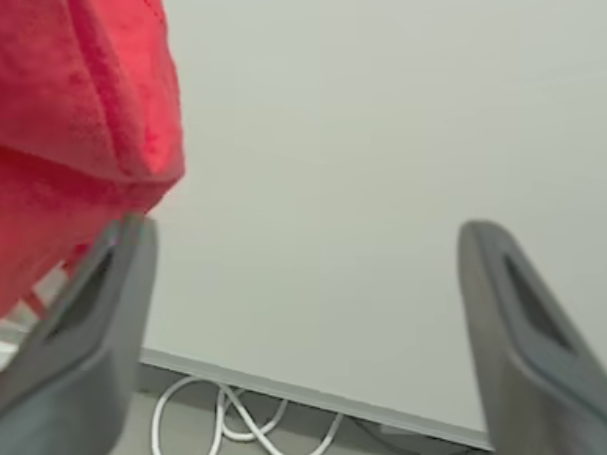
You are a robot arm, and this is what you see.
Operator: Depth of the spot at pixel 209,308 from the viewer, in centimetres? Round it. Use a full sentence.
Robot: The distance between the lens and the spot at pixel 209,308 is 79 cm.
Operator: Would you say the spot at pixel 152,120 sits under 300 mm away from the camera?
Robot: Yes.
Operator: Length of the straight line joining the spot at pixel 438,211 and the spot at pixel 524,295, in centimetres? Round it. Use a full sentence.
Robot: From the spot at pixel 438,211 to the spot at pixel 524,295 it is 59 cm.
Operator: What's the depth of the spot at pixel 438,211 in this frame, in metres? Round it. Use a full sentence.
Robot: From the viewpoint of this photo, the spot at pixel 438,211 is 0.68 m away.
